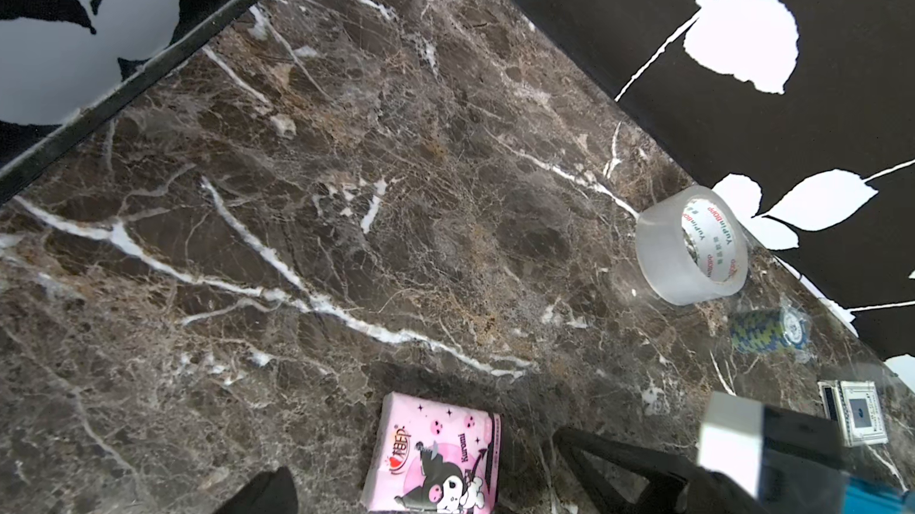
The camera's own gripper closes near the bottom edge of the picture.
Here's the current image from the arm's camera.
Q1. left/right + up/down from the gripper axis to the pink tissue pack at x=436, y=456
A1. Go 34 millimeters left and 93 millimeters down.

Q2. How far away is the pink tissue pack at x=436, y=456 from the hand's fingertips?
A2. The gap is 130 millimeters.

